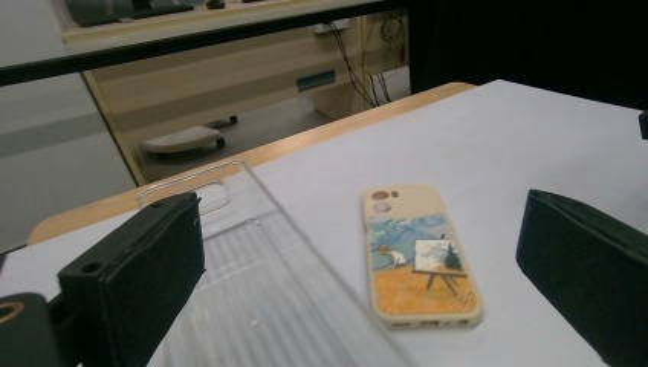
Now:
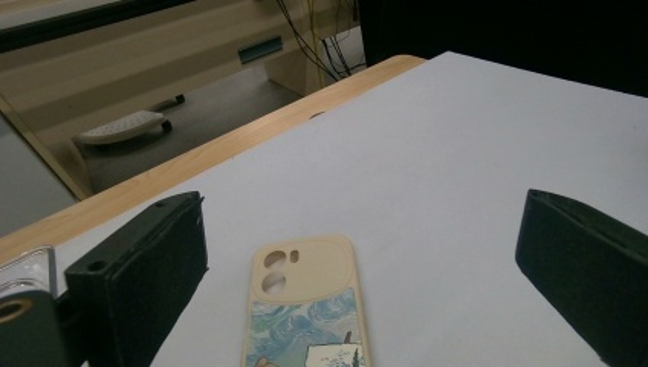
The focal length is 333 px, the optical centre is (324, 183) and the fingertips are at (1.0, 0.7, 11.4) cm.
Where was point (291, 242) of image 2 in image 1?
[390, 187]
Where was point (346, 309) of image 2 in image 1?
[439, 223]
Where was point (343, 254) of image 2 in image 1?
[431, 195]
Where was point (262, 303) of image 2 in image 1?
[376, 217]
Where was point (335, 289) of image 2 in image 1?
[429, 212]
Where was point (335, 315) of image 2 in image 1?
[432, 225]
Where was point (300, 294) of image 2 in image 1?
[404, 213]
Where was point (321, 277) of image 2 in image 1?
[417, 206]
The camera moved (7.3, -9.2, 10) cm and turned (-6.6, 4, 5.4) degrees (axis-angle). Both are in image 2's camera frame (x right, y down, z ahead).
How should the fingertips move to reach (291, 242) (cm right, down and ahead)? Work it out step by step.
In image 1: (390, 187)
Lens distortion: small
Without the rotation = (390, 187) rotated by (6.6, -4, -5.4) degrees = (365, 144)
Disparity in y = 144 - 242 = -98 px
Pixels from centre = 144 - 183 = -39 px
Depth = (focal length * move down - pixels from centre * move ahead) / disparity = (333 * (-9.2) - (-39) * 10) / (-98) = (-3063.6 - (-390)) / (-98) = -2673.6 / (-98) = 27.3 cm
Right of the camera = (x - centre x) * depth / focal length = (291 - 324) * 27.3 / 333 = -2.7 cm
Down from the camera = (y - centre y) * depth / focal length = (242 - 183) * 27.3 / 333 = 4.8 cm
From the fingertips = (right, down, depth) - fingertips = (-2.7, 4.8, 27.3) - (1.0, 0.7, 11.4) = (-3.7, 4.1, 15.9) cm
Would the fingertips close on that exact spot? no
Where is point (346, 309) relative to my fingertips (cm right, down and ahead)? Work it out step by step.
In image 1: (439, 223)
Lens distortion: small
Without the rotation = (439, 223) rotated by (6.6, -4, -5.4) degrees = (414, 174)
Disparity in y = 174 - 309 = -135 px
Pixels from centre = 174 - 183 = -9 px
Depth = (focal length * move down - pixels from centre * move ahead) / disparity = (333 * (-9.2) - (-9) * 10) / (-135) = (-3063.6 - (-90)) / (-135) = -2973.6 / (-135) = 22.0 cm
Right of the camera = (x - centre x) * depth / focal length = (346 - 324) * 22.0 / 333 = 1.5 cm
Down from the camera = (y - centre y) * depth / focal length = (309 - 183) * 22.0 / 333 = 8.3 cm
From the fingertips = (right, down, depth) - fingertips = (1.5, 8.3, 22.0) - (1.0, 0.7, 11.4) = (0.5, 7.6, 10.6) cm
Would the fingertips close on that exact spot? no
